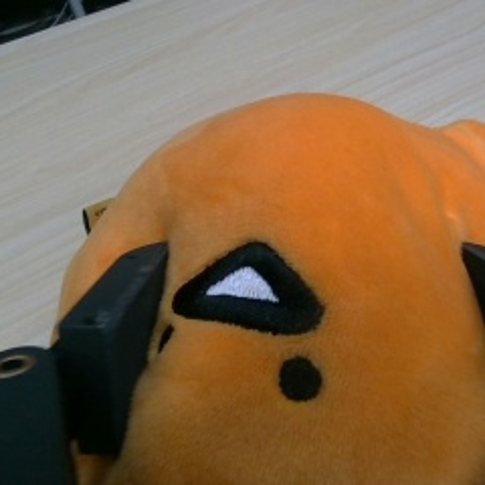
- Width of the stitched black eye at pixel (x=249, y=294) please. Reply in plain English.
- To fit around the stitched black eye at pixel (x=249, y=294), the fingers should spread 0.6 inches.
- Compute the real length of the stitched black eye at pixel (x=249, y=294). Reply in plain English.
- Judging from the image, the stitched black eye at pixel (x=249, y=294) is about 0.9 inches long.
- From this vantage point, how far off is the stitched black eye at pixel (x=249, y=294)? Reply in plain English.
- From where the picture was taken, the stitched black eye at pixel (x=249, y=294) is about 3.1 inches away.
- Camera-to-plush range? Reply in plain English.
- The plush appears at a camera distance of 2.8 inches.
